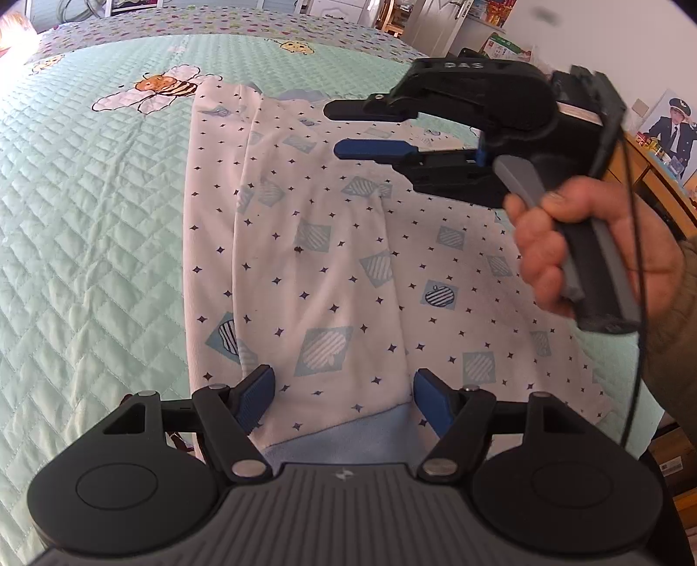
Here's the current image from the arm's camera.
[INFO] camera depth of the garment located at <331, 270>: 197 mm.
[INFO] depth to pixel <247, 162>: 233 mm.
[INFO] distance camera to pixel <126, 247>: 164 mm.
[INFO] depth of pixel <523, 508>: 44 mm.
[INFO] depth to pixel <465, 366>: 183 mm.
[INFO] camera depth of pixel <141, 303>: 148 mm.
